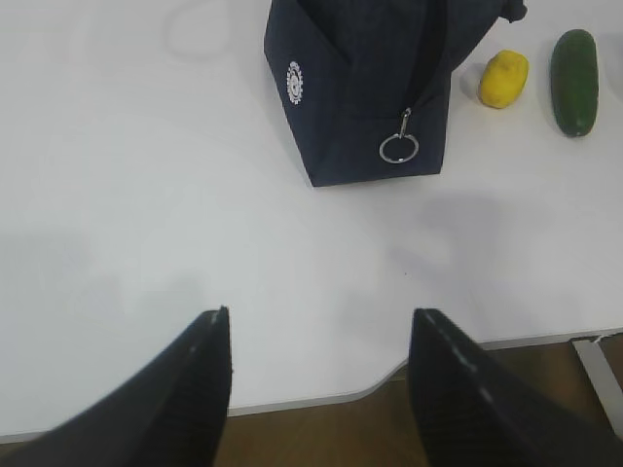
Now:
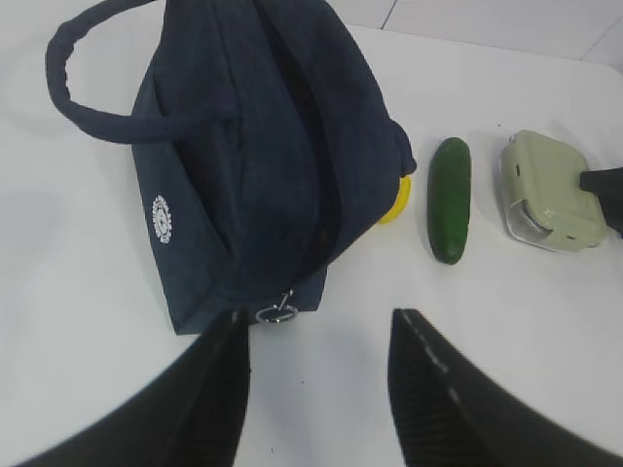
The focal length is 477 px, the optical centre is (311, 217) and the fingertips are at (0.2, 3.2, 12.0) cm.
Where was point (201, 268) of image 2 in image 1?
[328, 98]
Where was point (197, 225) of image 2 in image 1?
[322, 60]
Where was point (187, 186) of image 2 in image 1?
[311, 29]
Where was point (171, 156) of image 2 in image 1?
[296, 7]
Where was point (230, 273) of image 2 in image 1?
[351, 82]
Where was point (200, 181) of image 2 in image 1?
[321, 18]
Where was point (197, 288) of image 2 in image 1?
[326, 122]
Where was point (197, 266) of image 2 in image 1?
[324, 100]
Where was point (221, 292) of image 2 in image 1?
[345, 109]
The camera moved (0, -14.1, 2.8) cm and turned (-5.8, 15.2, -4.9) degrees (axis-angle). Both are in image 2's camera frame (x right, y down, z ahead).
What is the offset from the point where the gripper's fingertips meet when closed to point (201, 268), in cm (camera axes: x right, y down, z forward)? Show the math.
Same point in image 1: (328, 98)
Lens distortion: small
With the camera's turn undone = (328, 98) rotated by (5.8, -15.2, 4.9) degrees = (211, 38)
Parallax in y = 38 - 268 = -230 px
Pixels from centre = 38 - 217 = -179 px
Depth = (focal length * move down - pixels from centre * move ahead) / parallax = (477 * (-14.1) - (-179) * 2.8) / (-230) = (-6725.7 - (-501.2)) / (-230) = -6224.5 / (-230) = 27.1 cm
Right of the camera = (x - centre x) * depth / focal length = (201 - 311) * 27.1 / 477 = -6.2 cm
Down from the camera = (y - centre y) * depth / focal length = (268 - 217) * 27.1 / 477 = 2.9 cm
Offset = (right, down, depth) - fingertips = (-6.2, 2.9, 27.1) - (0.2, 3.2, 12.0) = (-6.4, -0.3, 15.1) cm
If I closed now, would that point be between the fingertips? no
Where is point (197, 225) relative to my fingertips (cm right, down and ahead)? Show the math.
Same point in image 1: (322, 60)
Lens distortion: small
With the camera's turn undone = (322, 60) rotated by (5.8, -15.2, 4.9) degrees = (208, -5)
Parallax in y = -5 - 225 = -230 px
Pixels from centre = -5 - 217 = -222 px
Depth = (focal length * move down - pixels from centre * move ahead) / parallax = (477 * (-14.1) - (-222) * 2.8) / (-230) = (-6725.7 - (-621.6)) / (-230) = -6104.1 / (-230) = 26.5 cm
Right of the camera = (x - centre x) * depth / focal length = (197 - 311) * 26.5 / 477 = -6.3 cm
Down from the camera = (y - centre y) * depth / focal length = (225 - 217) * 26.5 / 477 = 0.4 cm
Offset = (right, down, depth) - fingertips = (-6.3, 0.4, 26.5) - (0.2, 3.2, 12.0) = (-6.5, -2.8, 14.5) cm
If I closed now, would that point be between the fingertips? no
